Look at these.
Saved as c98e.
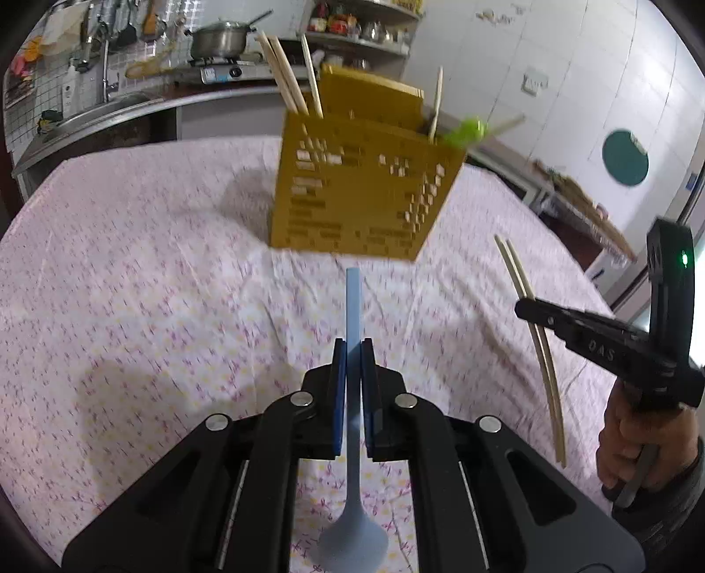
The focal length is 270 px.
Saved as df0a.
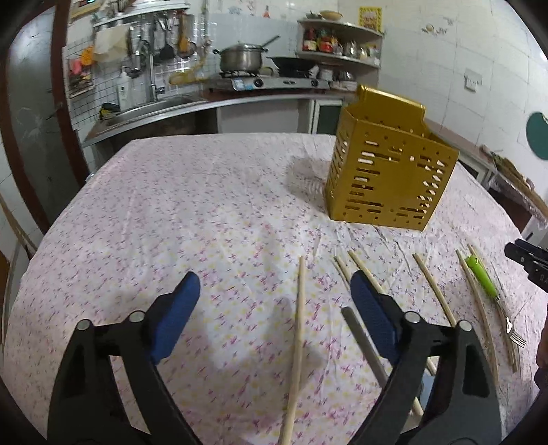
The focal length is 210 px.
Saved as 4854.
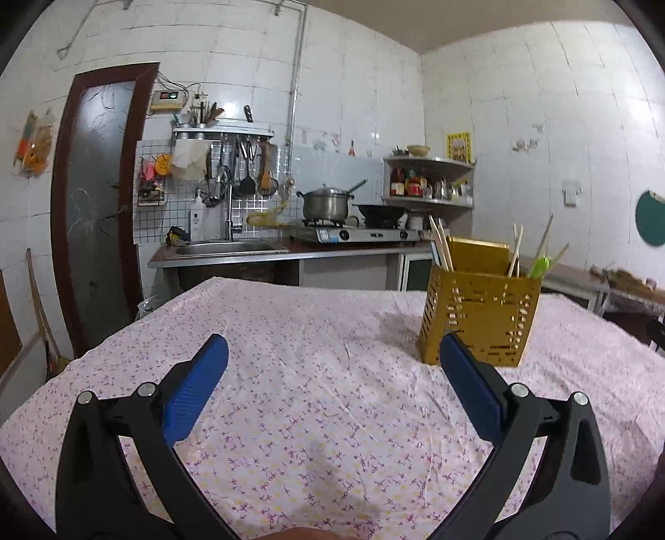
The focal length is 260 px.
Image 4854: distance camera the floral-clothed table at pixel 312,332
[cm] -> approximately 37.2 centimetres
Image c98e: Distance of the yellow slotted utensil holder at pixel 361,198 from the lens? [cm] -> approximately 22.0 centimetres
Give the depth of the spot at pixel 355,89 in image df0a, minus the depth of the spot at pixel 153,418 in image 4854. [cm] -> 151.4 centimetres
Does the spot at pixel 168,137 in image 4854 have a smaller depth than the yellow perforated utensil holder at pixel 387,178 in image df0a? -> no
